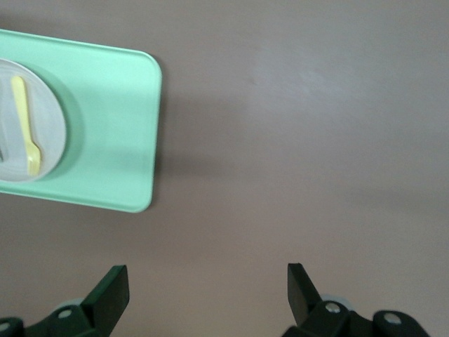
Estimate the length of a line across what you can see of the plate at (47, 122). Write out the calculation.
Physical size ≈ 17.8 cm
Edge pixels: (32, 72), (32, 180)
Size in pixels = 180 − 72 = 108 px
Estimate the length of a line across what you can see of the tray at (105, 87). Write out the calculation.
Physical size ≈ 27.0 cm
Edge pixels: (62, 200), (86, 44)
Size in pixels = √((86 − 62)² + (200 − 44)²) = 158 px
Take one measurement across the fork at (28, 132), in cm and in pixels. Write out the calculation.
Physical size ≈ 16.1 cm
Edge pixels: (18, 76), (36, 174)
Size in pixels = √((36 − 18)² + (174 − 76)²) = 100 px
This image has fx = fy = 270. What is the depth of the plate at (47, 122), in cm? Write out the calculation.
Depth = focal length × physical size ÷ size in pixels = 270 × 17.8 ÷ 108 = 44.5 cm
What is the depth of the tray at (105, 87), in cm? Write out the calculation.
Depth = focal length × physical size ÷ size in pixels = 270 × 27.0 ÷ 158 = 46.1 cm
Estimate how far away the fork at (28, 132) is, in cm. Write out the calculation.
Depth = focal length × physical size ÷ size in pixels = 270 × 16.1 ÷ 100 = 43.5 cm
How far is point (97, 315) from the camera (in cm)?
11.5
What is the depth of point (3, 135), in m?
0.452
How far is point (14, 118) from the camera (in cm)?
44.4
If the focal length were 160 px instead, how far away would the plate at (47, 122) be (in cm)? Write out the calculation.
Depth = focal length × physical size ÷ size in pixels = 160 × 17.8 ÷ 108 = 26.4 cm
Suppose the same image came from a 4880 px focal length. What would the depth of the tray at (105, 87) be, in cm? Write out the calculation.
Depth = focal length × physical size ÷ size in pixels = 4880 × 27.0 ÷ 158 = 833.9 cm
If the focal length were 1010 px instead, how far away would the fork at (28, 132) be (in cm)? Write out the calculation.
Depth = focal length × physical size ÷ size in pixels = 1010 × 16.1 ÷ 100 = 162.6 cm
